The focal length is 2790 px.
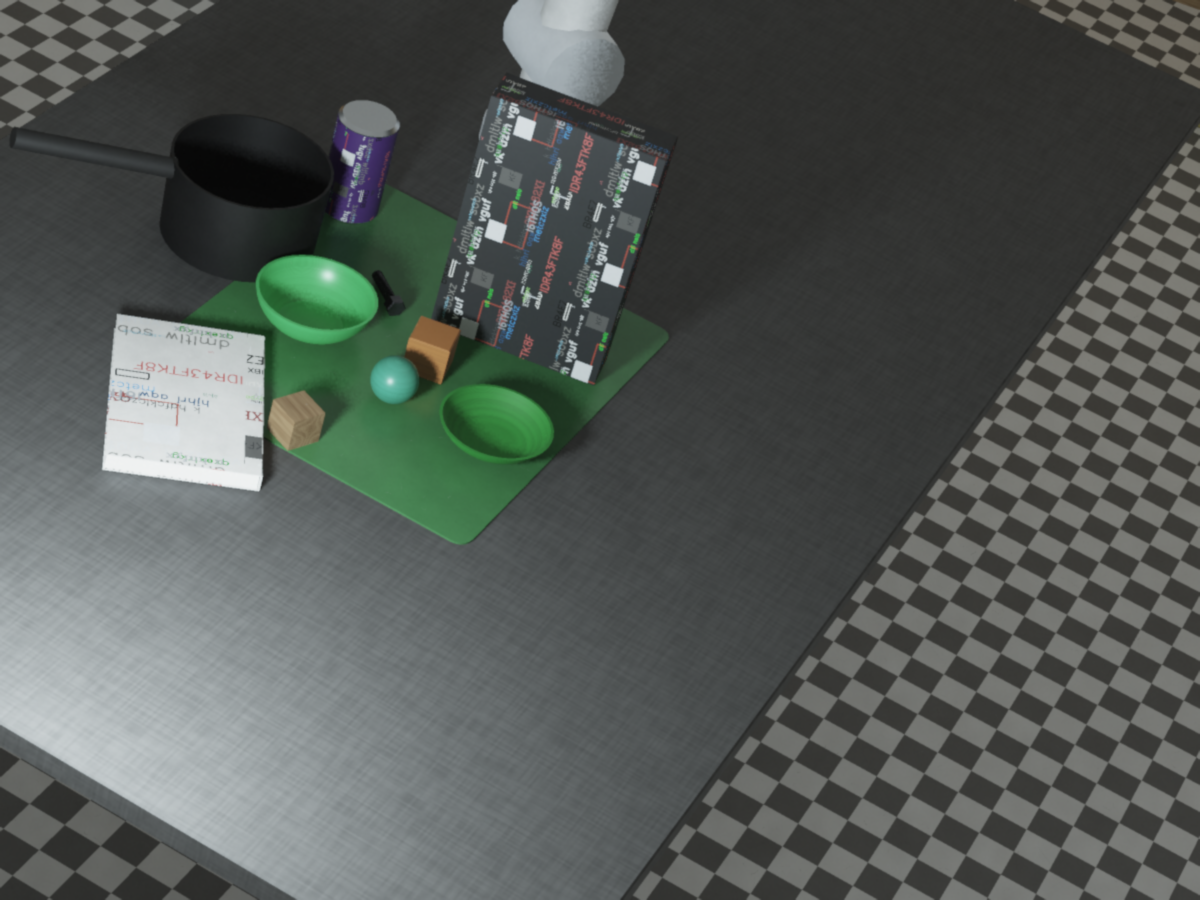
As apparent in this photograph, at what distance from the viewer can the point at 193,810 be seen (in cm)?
231.9

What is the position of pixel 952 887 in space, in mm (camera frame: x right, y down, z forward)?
(479, 595, 3800)

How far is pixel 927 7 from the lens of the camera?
3738mm

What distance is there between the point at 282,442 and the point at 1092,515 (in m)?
2.144

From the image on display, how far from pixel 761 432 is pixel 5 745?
0.916 metres

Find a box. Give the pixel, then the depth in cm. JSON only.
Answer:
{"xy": [551, 227], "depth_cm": 280.7}

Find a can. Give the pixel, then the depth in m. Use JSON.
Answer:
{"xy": [360, 160], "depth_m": 2.958}

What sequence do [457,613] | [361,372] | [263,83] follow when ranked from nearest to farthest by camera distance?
1. [457,613]
2. [361,372]
3. [263,83]

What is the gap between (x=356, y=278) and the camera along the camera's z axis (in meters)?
2.879

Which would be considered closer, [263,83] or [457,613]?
[457,613]

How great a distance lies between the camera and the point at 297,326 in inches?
109.74

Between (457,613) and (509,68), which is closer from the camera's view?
(457,613)

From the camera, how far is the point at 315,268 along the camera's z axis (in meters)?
2.885

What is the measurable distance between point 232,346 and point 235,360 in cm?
2.2

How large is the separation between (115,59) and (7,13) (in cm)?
21.1

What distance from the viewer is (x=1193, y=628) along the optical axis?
437.4cm

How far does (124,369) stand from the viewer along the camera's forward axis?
8.863 ft

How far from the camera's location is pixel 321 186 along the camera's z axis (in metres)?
2.944

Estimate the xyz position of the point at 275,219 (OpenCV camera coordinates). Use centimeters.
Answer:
(-33.0, -23.5, 284.3)
